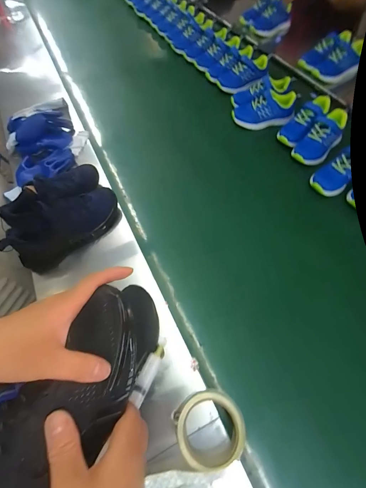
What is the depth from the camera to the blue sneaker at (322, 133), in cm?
69.0
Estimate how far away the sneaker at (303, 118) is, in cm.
71.6
